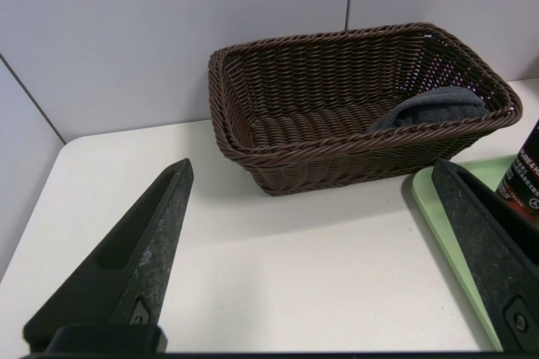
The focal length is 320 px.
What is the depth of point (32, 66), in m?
0.38
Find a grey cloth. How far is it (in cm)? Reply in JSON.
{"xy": [447, 103], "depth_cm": 32.2}
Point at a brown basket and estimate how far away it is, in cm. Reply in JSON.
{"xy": [305, 88], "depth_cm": 43.1}
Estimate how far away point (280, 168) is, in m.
0.28
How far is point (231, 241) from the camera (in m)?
0.33
